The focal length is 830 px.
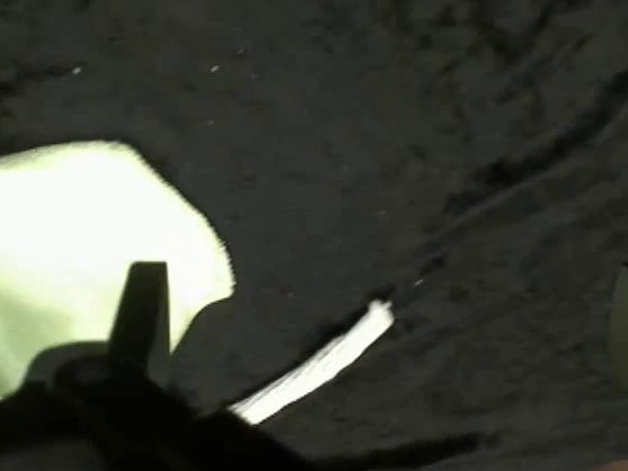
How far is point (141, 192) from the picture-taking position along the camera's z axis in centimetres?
34.5

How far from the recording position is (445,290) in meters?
0.394

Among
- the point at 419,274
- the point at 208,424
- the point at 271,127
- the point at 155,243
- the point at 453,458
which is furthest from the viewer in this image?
the point at 453,458

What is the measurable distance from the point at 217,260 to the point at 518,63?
154 mm

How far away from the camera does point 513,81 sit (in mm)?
324

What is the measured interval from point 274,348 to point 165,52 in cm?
16.9

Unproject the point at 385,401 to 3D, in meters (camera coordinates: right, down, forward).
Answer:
(0.036, 0.086, 0.443)

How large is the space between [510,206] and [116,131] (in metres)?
0.170

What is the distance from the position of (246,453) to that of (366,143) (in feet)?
0.839

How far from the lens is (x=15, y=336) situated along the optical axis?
32.3 cm

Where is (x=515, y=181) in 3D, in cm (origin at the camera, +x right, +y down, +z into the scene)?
(8.4, -2.3, 35.5)

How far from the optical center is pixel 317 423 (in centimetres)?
45.2

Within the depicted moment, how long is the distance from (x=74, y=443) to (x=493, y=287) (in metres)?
0.308

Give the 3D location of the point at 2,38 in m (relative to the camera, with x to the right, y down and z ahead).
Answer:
(-0.117, -0.074, 0.298)

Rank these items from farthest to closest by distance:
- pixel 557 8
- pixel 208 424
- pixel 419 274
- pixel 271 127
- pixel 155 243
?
pixel 419 274
pixel 155 243
pixel 271 127
pixel 557 8
pixel 208 424

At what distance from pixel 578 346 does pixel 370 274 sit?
0.116 m

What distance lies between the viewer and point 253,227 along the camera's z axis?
364 millimetres

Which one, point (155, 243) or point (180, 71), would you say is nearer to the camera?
point (180, 71)

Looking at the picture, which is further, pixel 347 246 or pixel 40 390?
pixel 347 246

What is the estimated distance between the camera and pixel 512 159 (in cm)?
34.7

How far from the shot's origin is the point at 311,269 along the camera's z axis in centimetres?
38.2

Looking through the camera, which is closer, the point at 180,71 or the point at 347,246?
the point at 180,71

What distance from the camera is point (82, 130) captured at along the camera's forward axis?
32.6cm
